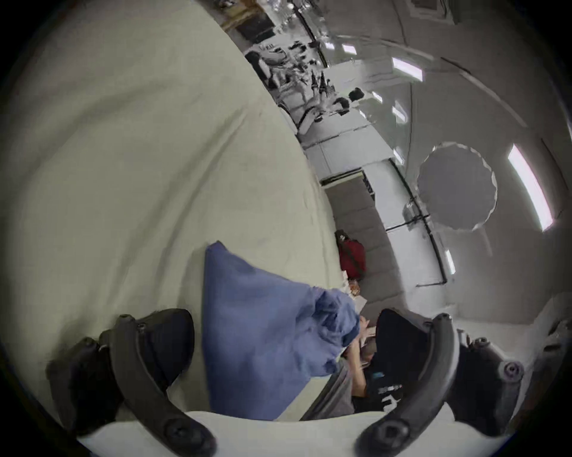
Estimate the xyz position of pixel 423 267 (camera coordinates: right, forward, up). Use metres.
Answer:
(5.176, 4.925, -1.474)

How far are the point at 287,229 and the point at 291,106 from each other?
17.334ft

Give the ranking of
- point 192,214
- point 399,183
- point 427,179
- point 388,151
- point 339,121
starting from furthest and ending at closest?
1. point 399,183
2. point 339,121
3. point 388,151
4. point 427,179
5. point 192,214

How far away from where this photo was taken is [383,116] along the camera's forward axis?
20.738ft

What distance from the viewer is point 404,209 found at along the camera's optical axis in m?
5.792

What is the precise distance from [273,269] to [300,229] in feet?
0.573

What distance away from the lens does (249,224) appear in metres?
0.179

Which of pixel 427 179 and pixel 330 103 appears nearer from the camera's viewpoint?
pixel 427 179

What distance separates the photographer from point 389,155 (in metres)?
2.425

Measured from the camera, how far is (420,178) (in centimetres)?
123.9

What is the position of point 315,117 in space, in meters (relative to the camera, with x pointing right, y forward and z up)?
(0.441, 2.177, 1.687)

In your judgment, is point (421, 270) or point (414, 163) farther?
point (414, 163)

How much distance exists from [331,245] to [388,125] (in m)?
9.329

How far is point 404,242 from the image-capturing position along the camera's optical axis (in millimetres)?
5574

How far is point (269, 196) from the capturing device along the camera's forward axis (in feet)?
0.840

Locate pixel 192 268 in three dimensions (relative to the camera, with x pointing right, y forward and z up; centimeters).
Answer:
(-6.0, 9.7, -2.6)

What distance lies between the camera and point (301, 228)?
373mm

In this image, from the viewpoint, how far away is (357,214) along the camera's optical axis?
1.169 m

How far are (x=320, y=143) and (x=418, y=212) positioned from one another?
4.963m

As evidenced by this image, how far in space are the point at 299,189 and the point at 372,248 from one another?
786mm

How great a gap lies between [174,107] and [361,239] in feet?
3.817

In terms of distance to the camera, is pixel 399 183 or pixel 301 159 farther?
pixel 399 183

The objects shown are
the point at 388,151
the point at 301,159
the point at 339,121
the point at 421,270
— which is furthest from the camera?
the point at 421,270
